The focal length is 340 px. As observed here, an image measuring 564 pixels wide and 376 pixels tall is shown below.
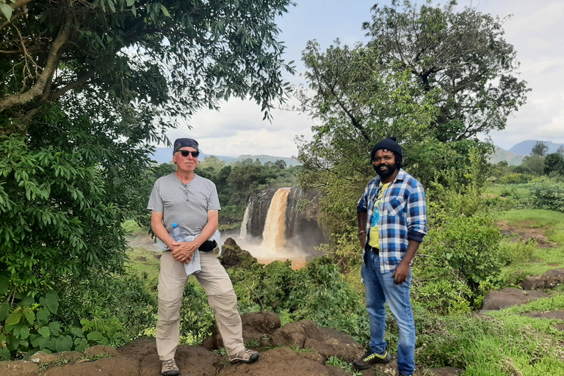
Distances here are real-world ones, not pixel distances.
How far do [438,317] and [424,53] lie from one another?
13.7 meters

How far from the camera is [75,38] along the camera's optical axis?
4215 mm

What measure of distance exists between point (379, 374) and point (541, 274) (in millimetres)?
6181

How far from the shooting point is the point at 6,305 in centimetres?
327

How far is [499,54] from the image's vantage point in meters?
15.3

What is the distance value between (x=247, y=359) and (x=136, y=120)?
334 centimetres

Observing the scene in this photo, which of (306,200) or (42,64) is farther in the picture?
(306,200)

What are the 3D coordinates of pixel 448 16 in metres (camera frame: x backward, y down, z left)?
(-14.32, -7.24, -7.02)

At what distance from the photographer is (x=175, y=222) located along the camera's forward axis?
2.83 m

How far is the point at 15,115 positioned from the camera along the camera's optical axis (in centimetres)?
375

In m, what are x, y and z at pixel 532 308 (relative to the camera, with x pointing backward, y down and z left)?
(-4.81, 1.70, -3.56)

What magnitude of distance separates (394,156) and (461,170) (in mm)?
9213

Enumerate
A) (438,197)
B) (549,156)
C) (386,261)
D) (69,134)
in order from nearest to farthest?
(386,261) < (69,134) < (438,197) < (549,156)

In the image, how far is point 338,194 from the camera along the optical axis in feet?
35.8

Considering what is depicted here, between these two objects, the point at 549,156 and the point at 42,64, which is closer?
the point at 42,64

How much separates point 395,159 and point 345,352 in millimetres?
1837

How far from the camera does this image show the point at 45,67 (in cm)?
380

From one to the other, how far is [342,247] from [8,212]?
847 cm

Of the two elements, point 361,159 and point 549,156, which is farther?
point 549,156

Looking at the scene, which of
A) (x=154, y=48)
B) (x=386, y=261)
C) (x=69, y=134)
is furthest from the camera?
(x=154, y=48)

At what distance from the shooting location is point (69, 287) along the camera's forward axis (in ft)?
14.9

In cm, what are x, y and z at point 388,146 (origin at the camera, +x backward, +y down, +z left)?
(-278, -34, -87)

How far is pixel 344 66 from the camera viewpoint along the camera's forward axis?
9461 mm
